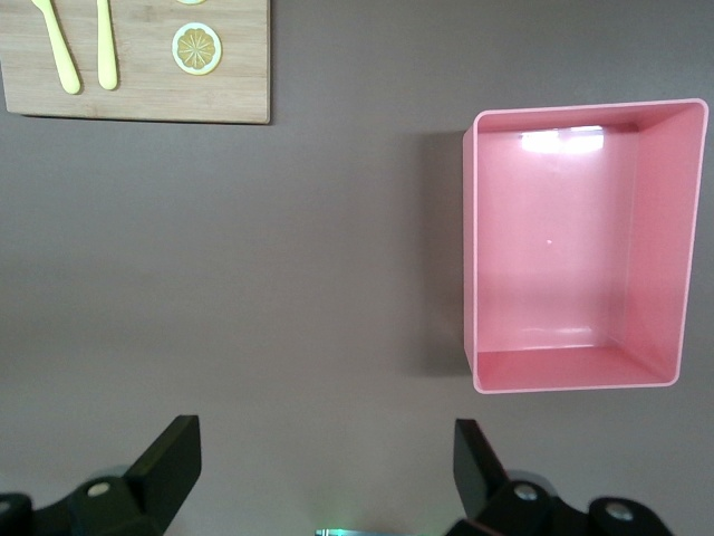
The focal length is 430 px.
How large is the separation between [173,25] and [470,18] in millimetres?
361

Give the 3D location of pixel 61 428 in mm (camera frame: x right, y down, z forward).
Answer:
(-454, 241, 651)

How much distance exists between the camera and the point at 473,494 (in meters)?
0.12

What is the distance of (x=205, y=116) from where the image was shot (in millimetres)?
542

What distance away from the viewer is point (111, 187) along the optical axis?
574 mm

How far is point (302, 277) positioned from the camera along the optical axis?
58.8 centimetres

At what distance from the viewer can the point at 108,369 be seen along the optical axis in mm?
628

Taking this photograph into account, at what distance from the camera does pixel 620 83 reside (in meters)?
0.52

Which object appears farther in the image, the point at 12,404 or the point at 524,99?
the point at 12,404

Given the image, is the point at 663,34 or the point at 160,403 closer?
the point at 663,34

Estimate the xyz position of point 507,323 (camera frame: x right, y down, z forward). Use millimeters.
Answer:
(202, 73, 592)

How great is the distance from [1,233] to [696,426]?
3.327 ft

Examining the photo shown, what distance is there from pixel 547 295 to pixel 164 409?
22.55 inches

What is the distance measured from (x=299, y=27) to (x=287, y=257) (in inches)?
11.29

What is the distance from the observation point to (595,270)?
572 mm

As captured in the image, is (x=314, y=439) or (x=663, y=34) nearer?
(x=663, y=34)

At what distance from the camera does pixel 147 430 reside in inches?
25.42
